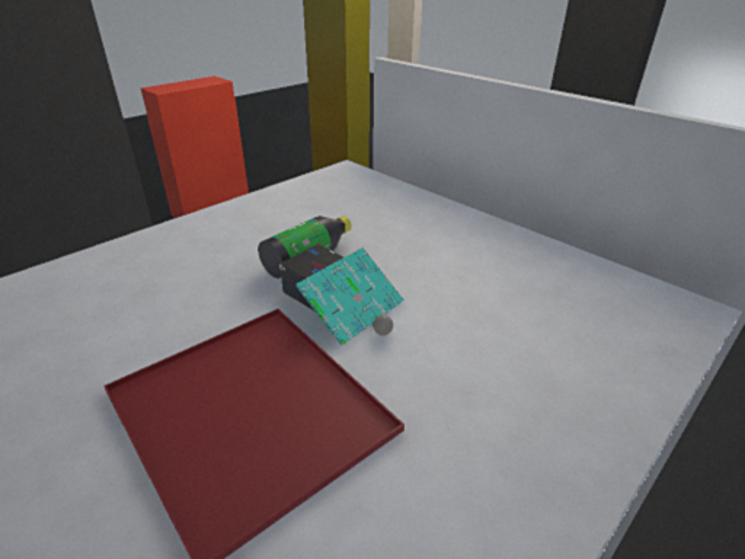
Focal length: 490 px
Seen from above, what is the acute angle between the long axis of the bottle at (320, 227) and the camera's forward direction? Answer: 42 degrees
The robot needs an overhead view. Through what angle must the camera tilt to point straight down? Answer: 56 degrees
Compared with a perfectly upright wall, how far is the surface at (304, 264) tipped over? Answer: 90 degrees
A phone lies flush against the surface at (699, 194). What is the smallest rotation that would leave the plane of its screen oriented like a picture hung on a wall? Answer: 0 degrees
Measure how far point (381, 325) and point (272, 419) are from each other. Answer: 19 cm
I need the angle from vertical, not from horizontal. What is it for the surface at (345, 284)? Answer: 55 degrees
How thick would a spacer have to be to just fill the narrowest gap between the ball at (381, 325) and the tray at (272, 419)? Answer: 7 cm
